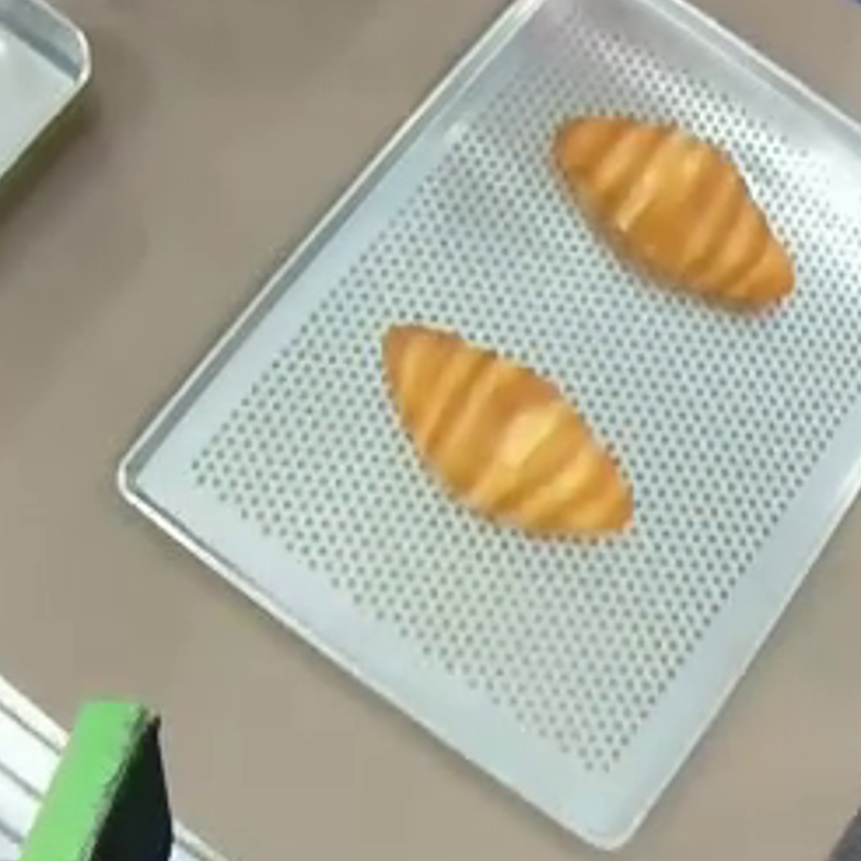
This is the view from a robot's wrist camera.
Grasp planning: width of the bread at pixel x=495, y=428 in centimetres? About 6.8 cm, judging by the image.
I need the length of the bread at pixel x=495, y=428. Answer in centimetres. Around 14.1 cm long.
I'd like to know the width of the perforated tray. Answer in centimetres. 30.5 cm or so.
